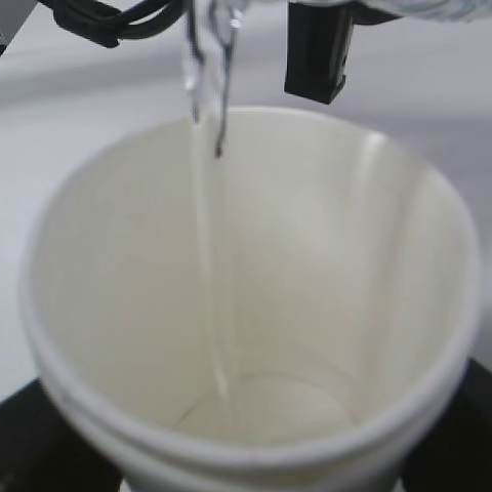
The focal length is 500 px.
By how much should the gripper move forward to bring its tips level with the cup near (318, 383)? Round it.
2 cm

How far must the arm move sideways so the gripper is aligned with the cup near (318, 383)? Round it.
right: 2 cm

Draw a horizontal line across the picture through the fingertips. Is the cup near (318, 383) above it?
no

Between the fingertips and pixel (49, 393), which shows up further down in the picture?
pixel (49, 393)

